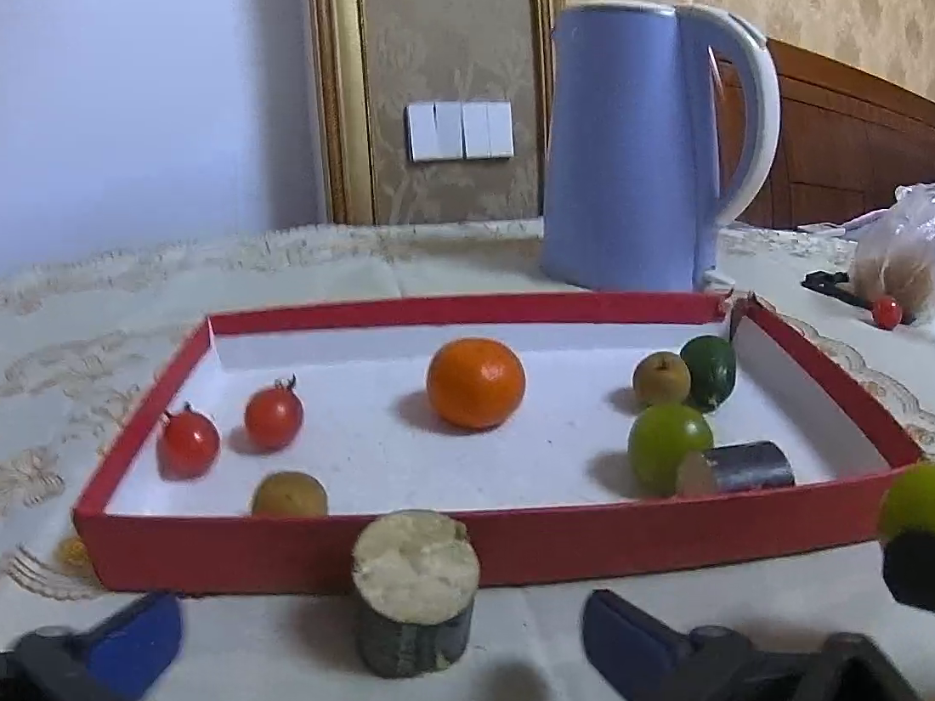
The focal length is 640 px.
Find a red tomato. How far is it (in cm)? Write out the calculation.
Position in the image: (272, 419)
Opposite edges: (265, 388), (282, 448)
Size in the image = sqrt((282 - 265)^2 + (448 - 388)^2) = 62 px
Actual size ≈ 2.7 cm
Distance = focal length * actual size / size in the image = 640 * 2.7 / 62 = 27.9 cm
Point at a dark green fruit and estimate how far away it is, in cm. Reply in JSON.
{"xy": [711, 361], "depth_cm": 28.0}
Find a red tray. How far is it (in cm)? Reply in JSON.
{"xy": [503, 491], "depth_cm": 24.1}
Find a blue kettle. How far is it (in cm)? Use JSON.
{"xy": [636, 207], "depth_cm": 42.0}
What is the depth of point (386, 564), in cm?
16.5
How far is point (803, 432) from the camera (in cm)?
26.0
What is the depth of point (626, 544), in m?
0.183
